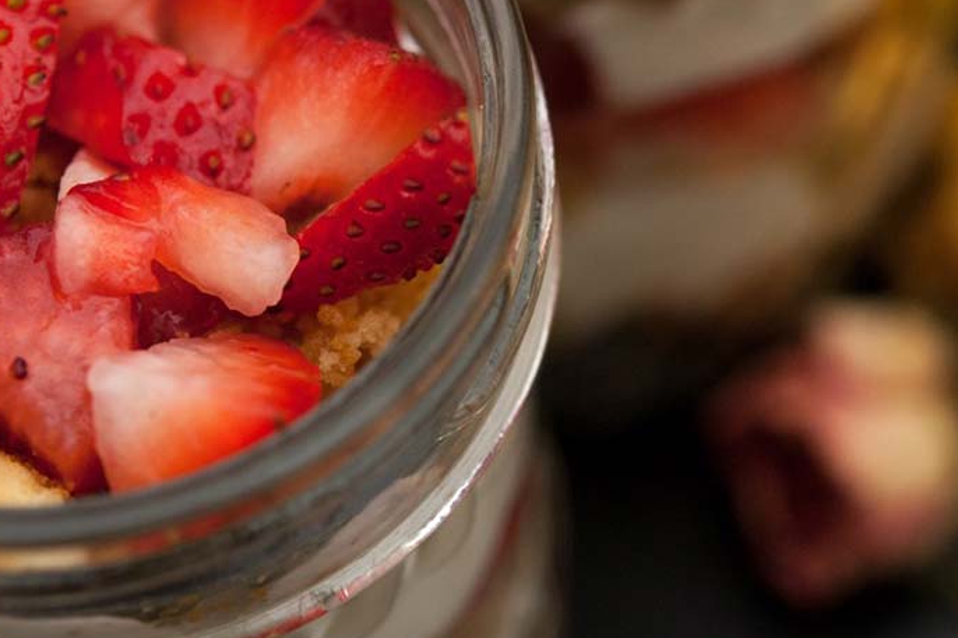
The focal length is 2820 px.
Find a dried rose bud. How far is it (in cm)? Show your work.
Location: (848, 450)
Endpoints: (793, 602), (901, 307)
Span in the image = √((901 - 793)² + (602 - 307)²) = 314 px
Physical span ≈ 3.2 cm
Depth = focal length × physical span / span in the image = 2820 × 3.2 / 314 = 28.7 cm
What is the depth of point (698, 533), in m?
0.305
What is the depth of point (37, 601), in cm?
18.9
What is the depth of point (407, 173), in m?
0.202
